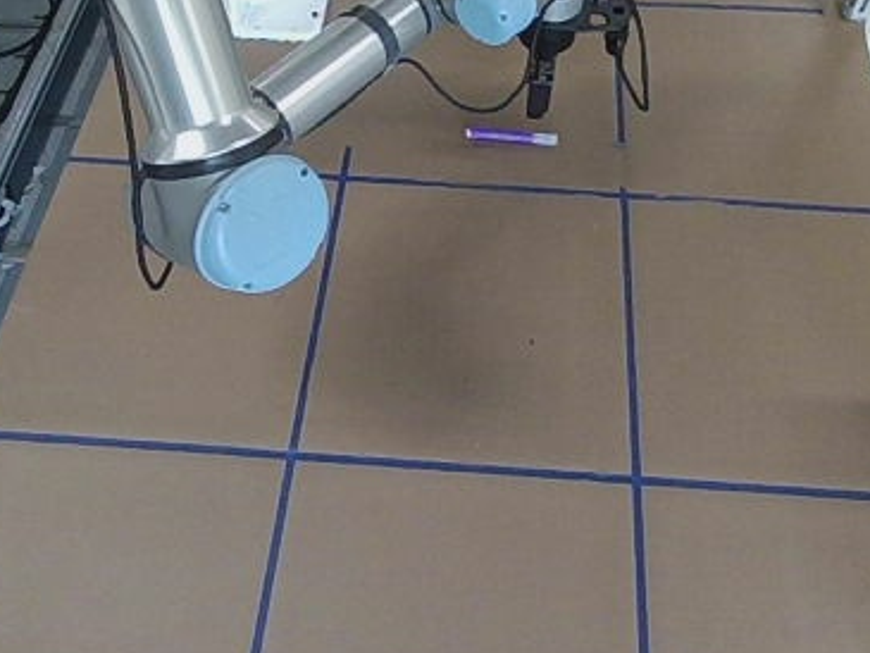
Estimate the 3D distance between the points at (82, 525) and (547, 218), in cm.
68.2
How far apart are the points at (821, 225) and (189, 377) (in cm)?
86.1
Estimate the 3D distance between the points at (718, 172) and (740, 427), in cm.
38.3
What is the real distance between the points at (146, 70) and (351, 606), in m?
0.60
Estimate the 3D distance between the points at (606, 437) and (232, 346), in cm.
47.2
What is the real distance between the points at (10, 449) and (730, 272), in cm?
91.5
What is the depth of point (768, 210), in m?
1.22
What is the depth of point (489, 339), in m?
1.11
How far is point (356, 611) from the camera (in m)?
0.93
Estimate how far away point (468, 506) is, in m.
0.99
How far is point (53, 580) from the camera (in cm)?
94.7
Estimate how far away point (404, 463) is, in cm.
102.0
